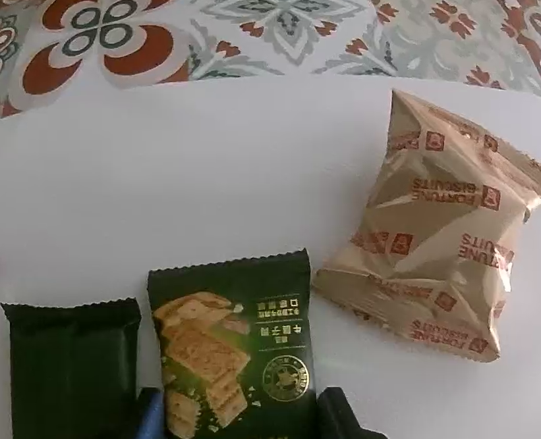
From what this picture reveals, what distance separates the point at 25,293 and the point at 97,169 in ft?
0.176

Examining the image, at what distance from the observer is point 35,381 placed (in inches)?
4.28

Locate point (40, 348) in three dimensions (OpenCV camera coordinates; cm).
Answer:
(-7.5, 4.0, 11.3)

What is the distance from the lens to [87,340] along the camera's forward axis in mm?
114

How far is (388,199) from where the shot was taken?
12.3 centimetres

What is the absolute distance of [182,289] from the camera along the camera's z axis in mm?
121

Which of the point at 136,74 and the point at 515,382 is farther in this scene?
the point at 136,74

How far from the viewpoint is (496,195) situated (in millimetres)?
104

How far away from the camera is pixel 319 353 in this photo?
122 millimetres

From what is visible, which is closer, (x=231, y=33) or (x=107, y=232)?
(x=107, y=232)

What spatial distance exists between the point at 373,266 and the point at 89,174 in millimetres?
107

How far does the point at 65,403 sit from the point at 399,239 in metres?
0.114

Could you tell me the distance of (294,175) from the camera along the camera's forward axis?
14.5 cm

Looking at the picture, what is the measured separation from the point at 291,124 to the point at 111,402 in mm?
116

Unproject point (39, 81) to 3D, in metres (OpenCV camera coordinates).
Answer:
(-0.105, -0.069, 0.162)

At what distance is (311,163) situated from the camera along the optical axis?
147mm
